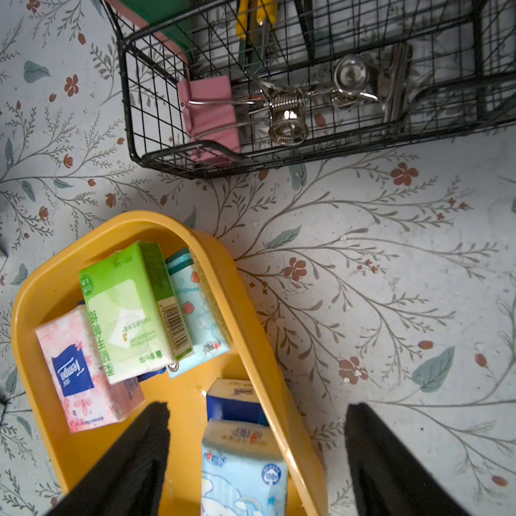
the floral cloth at x=475, y=262 distance from fingertips: 0.166 m
left/right shift for the pale blue packet at x=200, y=310: Left 0.044 m
end effector approach distance the pale blue packet at x=200, y=310: 0.103 m
side shift to align with the green packet at x=136, y=321: Left 0.078 m
lens-to-green packet at x=136, y=321 distance: 0.180 m
